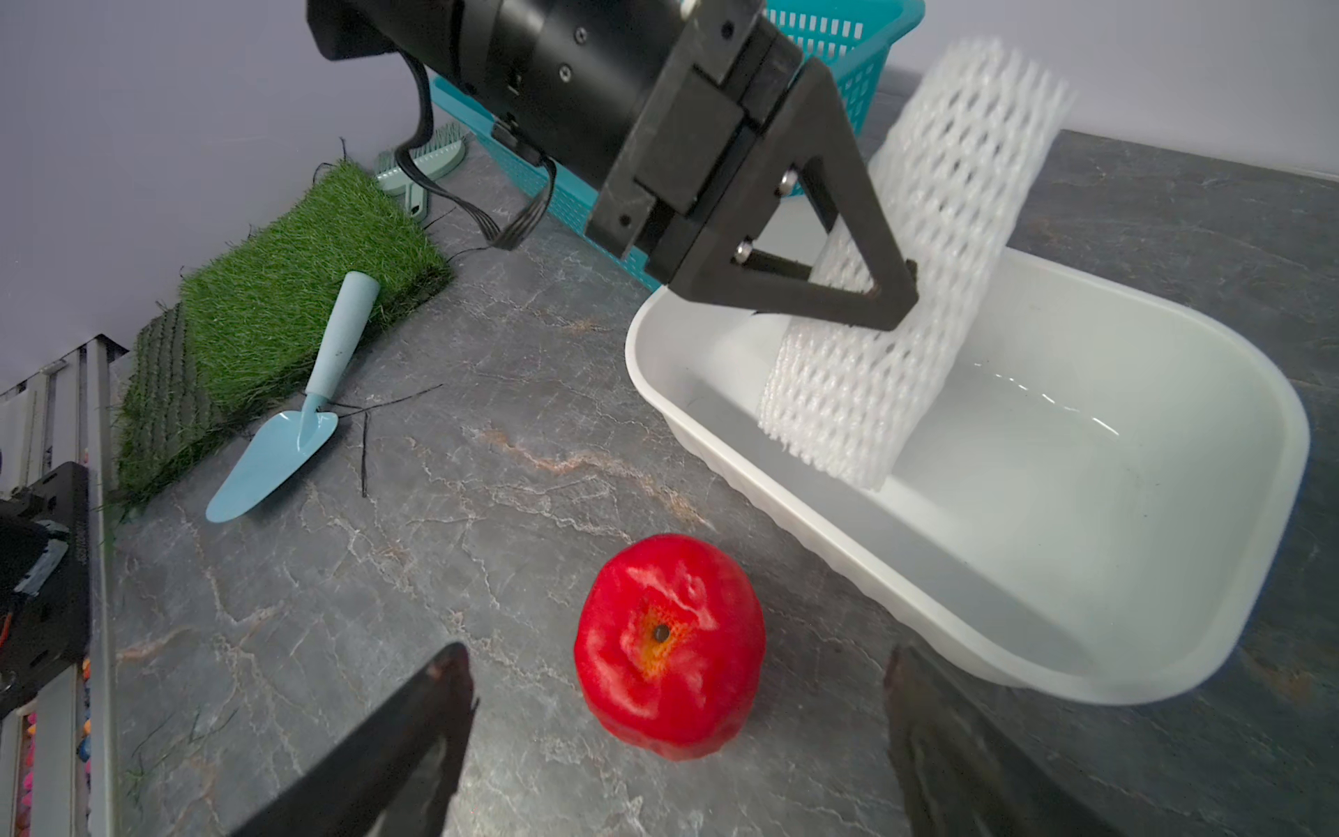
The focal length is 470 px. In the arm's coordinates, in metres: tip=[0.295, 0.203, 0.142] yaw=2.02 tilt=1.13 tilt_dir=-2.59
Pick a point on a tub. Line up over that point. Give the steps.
Tub: pixel (1049, 507)
Going straight down, the gripper lands at: (720, 716)
Error right in the image ≈ 0.147 m
Error up in the image ≈ 0.080 m
Image right, in the arm's axes = (cos(yaw), sin(yaw)) = (cos(2.02), sin(2.02)) = (-0.434, 0.901)
Image up, in the arm's axes = (-sin(yaw), cos(yaw)) = (-0.901, -0.434)
Move = error right · image right + error up · image up = 0.147 · (-0.434, 0.901) + 0.080 · (-0.901, -0.434) = (-0.136, 0.098) m
New position = tip + move = (0.295, 0.203) + (-0.136, 0.098) = (0.159, 0.301) m
Distance to move = √((-0.136)² + 0.098²) = 0.168 m
Already lined up (within 0.02 m)? 0.168 ≥ 0.02, so no
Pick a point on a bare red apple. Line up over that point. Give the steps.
Bare red apple: pixel (669, 646)
Going straight down, the gripper lands at: (720, 716)
Error right in the image ≈ -0.015 m
Error up in the image ≈ 0.018 m
Image right, in the arm's axes = (cos(yaw), sin(yaw)) = (cos(2.02), sin(2.02)) = (-0.434, 0.901)
Image up, in the arm's axes = (-sin(yaw), cos(yaw)) = (-0.901, -0.434)
Move = error right · image right + error up · image up = -0.015 · (-0.434, 0.901) + 0.018 · (-0.901, -0.434) = (-0.010, -0.021) m
New position = tip + move = (0.295, 0.203) + (-0.010, -0.021) = (0.285, 0.182) m
Distance to move = √((-0.010)² + (-0.021)²) = 0.023 m
Already lined up (within 0.02 m)? 0.023 ≥ 0.02, so no
